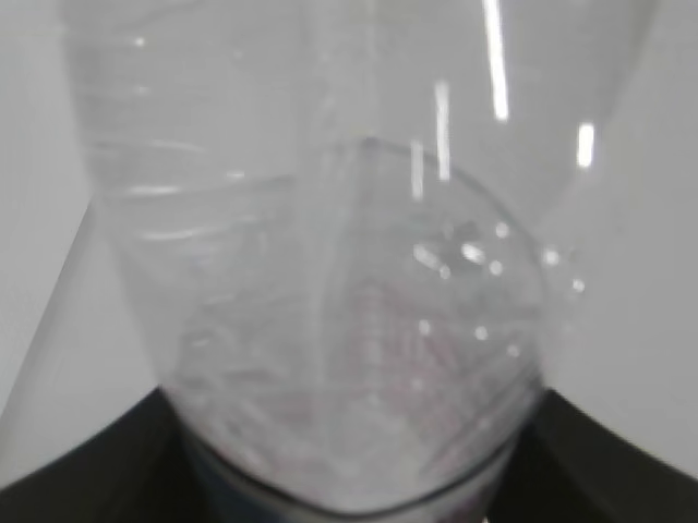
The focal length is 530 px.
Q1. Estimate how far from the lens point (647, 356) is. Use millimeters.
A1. 251 millimeters

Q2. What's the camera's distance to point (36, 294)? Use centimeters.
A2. 44.5 centimeters

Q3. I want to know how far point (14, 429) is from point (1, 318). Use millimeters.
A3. 92 millimeters

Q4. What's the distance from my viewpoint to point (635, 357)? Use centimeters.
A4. 25.3 centimeters

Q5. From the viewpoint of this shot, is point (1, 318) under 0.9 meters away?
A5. Yes

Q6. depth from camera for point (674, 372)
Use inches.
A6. 9.6 inches

